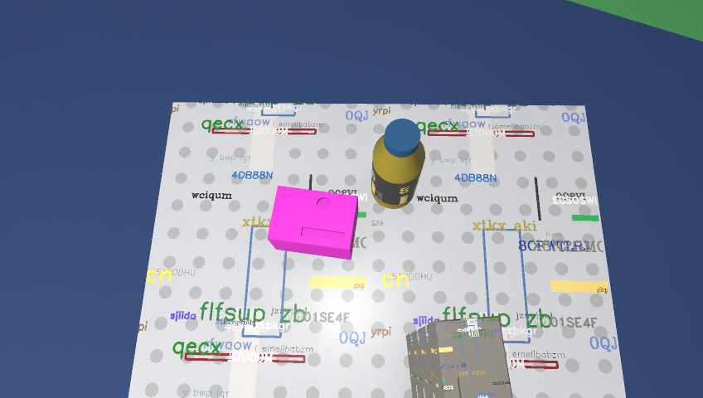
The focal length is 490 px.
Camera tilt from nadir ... 18 degrees
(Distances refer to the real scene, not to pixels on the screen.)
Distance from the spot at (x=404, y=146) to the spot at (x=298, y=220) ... 5.3 inches
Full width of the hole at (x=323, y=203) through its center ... 0.5 inches
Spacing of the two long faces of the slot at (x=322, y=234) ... 0.3 inches
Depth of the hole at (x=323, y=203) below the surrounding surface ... 0.2 inches
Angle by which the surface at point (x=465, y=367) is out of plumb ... 90 degrees
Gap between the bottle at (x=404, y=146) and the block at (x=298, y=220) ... 0.9 inches
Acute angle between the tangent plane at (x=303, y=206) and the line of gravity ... 90 degrees
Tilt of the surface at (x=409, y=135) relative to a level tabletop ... 0 degrees
